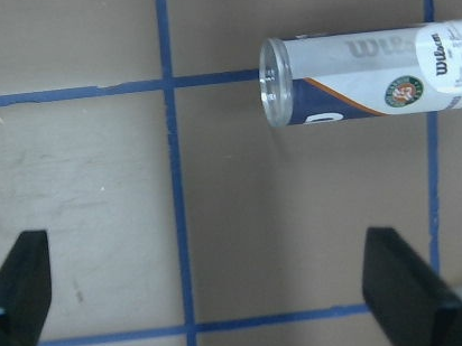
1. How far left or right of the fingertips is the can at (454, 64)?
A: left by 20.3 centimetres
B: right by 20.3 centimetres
B
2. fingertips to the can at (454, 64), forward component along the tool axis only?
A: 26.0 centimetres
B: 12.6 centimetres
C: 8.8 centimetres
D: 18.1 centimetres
A
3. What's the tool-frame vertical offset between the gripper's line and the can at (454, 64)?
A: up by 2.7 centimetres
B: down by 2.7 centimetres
A
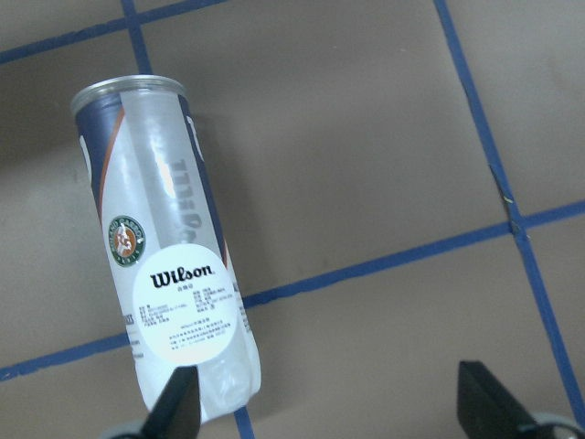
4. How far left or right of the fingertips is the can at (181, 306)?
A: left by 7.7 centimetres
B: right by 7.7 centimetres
A
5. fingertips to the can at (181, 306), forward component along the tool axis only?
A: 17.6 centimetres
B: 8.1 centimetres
B
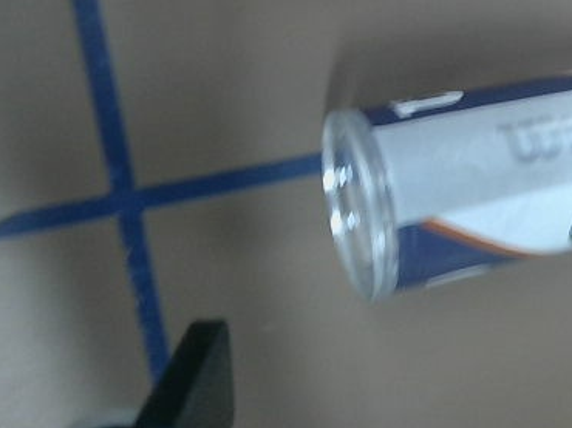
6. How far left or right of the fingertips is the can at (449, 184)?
Right by 0.6 centimetres.
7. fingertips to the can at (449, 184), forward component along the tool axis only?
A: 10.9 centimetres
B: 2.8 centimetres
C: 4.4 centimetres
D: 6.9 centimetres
A
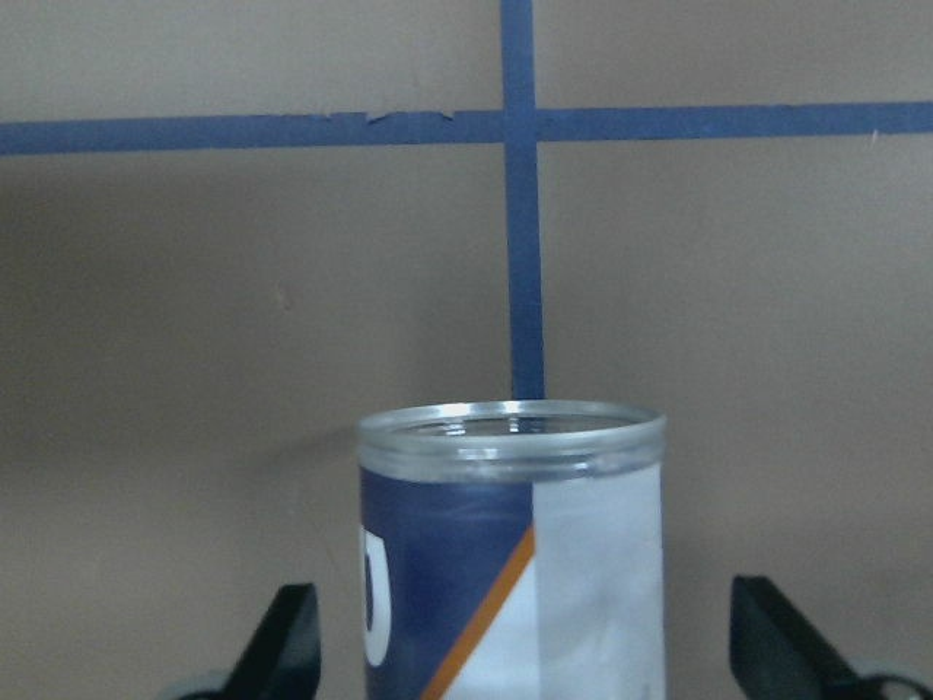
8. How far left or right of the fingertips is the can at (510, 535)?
Left by 0.2 centimetres.
